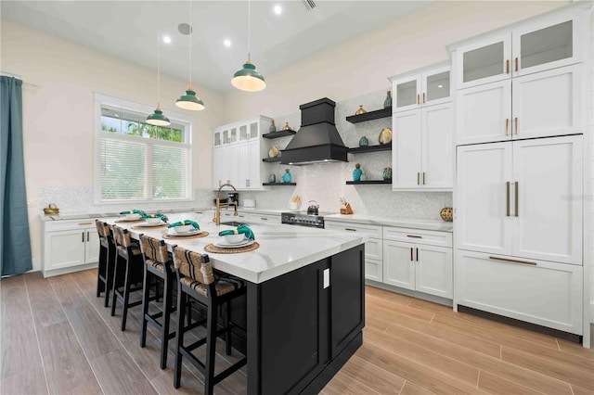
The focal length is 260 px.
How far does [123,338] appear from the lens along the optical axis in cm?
224

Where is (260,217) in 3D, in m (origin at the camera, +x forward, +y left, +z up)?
(4.92, 0.70, -0.38)

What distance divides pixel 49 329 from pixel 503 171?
455 cm

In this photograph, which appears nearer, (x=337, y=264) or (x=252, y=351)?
(x=252, y=351)

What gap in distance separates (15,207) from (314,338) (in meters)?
4.85

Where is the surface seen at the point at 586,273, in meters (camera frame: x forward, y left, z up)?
(2.14, -2.42, -0.64)

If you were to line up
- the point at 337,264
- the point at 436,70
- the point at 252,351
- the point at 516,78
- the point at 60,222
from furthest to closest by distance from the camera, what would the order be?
the point at 60,222 → the point at 436,70 → the point at 516,78 → the point at 337,264 → the point at 252,351

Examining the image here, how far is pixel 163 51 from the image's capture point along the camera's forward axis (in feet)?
15.4

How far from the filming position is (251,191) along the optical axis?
6016mm

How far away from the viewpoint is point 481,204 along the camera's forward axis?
2.62 metres

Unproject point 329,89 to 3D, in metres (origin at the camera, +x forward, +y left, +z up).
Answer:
(4.65, -0.60, 1.96)

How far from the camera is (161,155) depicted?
563cm

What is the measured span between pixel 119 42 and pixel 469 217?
5.88 metres

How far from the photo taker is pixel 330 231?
2365 mm

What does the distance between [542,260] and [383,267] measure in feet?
5.01

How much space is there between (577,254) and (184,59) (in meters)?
6.21

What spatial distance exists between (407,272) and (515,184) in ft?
4.75

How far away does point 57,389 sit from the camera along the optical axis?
1.66 m

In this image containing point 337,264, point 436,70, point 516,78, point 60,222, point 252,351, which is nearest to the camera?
point 252,351

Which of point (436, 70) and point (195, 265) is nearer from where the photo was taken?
point (195, 265)

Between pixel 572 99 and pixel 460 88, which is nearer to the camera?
pixel 572 99

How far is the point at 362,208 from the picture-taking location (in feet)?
13.8

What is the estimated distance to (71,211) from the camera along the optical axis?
4.36m
